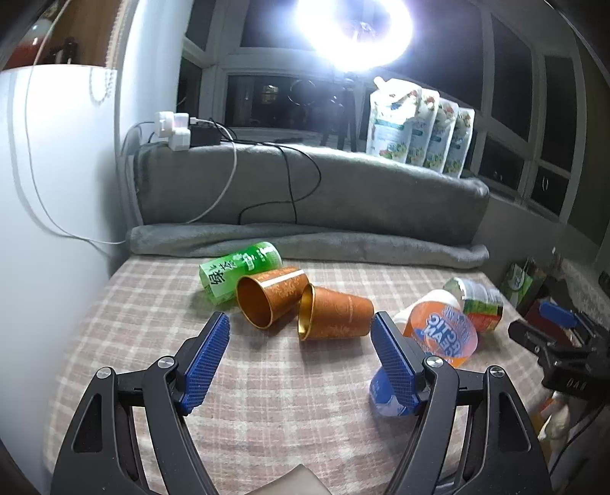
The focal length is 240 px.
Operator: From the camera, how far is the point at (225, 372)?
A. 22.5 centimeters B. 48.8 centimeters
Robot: A
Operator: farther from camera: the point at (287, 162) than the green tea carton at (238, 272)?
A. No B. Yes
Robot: B
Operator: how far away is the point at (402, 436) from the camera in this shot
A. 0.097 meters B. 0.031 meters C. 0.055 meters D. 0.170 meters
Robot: D
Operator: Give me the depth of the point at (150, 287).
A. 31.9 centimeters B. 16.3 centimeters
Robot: A
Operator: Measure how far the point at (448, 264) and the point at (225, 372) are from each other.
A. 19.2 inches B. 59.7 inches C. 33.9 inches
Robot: A
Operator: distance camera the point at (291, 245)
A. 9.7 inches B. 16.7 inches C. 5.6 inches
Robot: B
